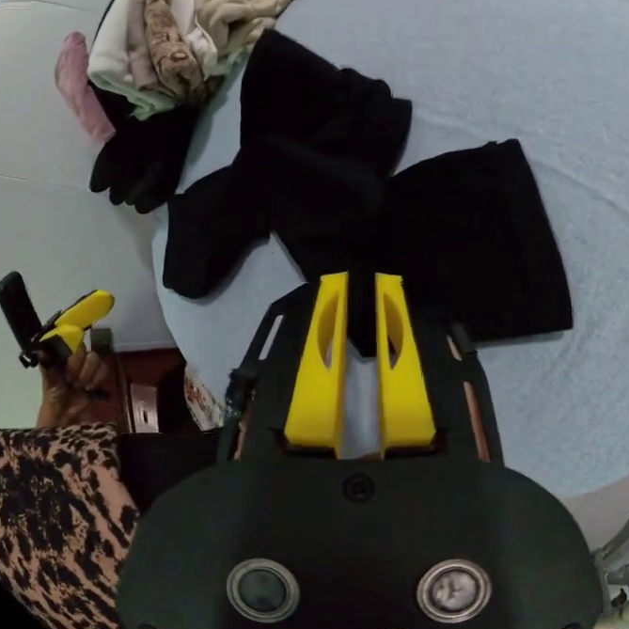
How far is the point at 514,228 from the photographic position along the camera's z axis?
0.616ft

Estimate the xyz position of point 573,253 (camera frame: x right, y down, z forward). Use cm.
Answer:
(22.6, -5.0, 15.4)

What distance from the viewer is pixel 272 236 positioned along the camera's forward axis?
400mm

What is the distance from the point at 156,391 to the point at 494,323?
64.18 inches

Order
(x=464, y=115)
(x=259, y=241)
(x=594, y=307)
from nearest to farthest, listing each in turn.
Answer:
(x=594, y=307), (x=464, y=115), (x=259, y=241)

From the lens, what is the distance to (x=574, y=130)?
12.9 cm

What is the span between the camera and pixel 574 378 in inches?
6.27

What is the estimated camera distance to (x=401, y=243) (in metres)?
0.264

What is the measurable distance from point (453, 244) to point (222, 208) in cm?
42.2

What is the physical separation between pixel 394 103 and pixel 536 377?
33.8 cm

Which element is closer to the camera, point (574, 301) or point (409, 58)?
point (574, 301)

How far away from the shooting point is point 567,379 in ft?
0.538

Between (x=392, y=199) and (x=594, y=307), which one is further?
(x=392, y=199)

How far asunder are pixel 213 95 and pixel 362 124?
644 millimetres

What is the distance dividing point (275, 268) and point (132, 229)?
1.190 m

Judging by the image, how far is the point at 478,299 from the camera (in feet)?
0.715

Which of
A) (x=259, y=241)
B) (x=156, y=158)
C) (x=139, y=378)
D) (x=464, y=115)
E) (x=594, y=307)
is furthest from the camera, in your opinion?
(x=139, y=378)

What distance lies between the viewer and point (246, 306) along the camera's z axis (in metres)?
0.453

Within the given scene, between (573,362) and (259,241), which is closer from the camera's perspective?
(573,362)

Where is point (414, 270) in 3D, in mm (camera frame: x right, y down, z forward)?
(102, -45, 256)

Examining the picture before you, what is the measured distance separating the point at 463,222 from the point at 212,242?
450mm

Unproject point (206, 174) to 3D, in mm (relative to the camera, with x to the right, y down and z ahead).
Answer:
(-278, -333, 576)

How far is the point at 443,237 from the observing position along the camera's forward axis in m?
0.235
